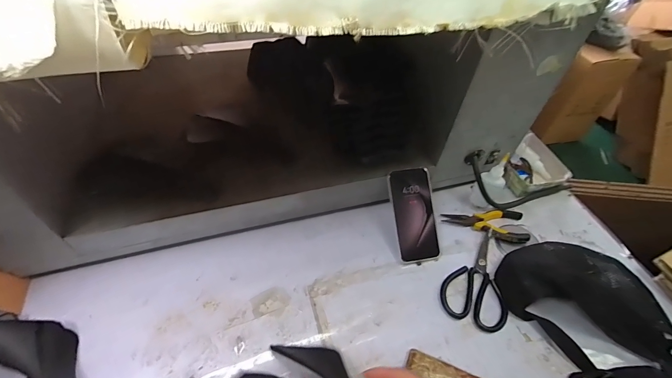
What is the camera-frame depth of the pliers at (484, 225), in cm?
63.3
